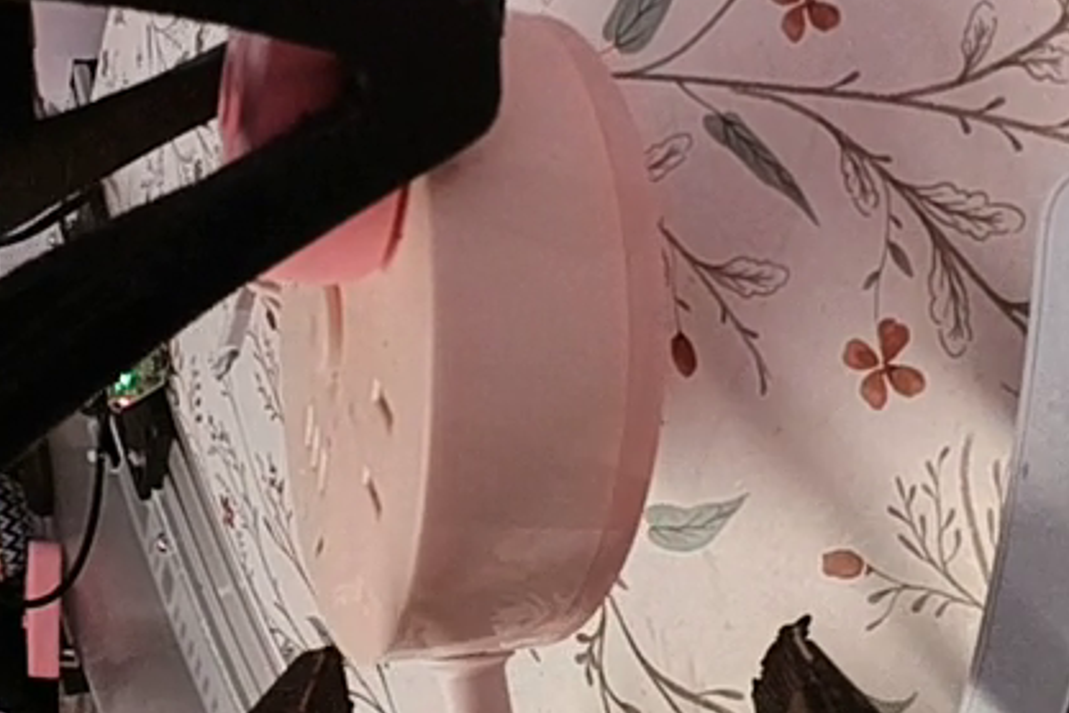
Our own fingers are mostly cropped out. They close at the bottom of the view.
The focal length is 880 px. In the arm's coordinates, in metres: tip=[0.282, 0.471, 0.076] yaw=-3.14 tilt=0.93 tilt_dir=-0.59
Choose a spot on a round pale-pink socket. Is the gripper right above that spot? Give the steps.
Round pale-pink socket: at (488, 350)
Spot straight below the gripper: (845, 547)
Gap right in the image ≈ -0.003 m
Gap up in the image ≈ 0.041 m
Image right, in the arm's axes = (cos(yaw), sin(yaw)) = (cos(-3.14), sin(-3.14)) = (-1.000, -0.002)
Image up, in the arm's axes = (-sin(yaw), cos(yaw)) = (0.002, -1.000)
Move = gap right × image right + gap up × image up = -0.003 × (-1.000, -0.002) + 0.041 × (0.002, -1.000) = (0.003, -0.041) m
Target = tip + move = (0.282, 0.471) + (0.003, -0.041) = (0.285, 0.430) m
Length of the move = √(0.003² + (-0.041)²) = 0.041 m
Lined up (within 0.02 m)? 0.041 ≥ 0.02, so no
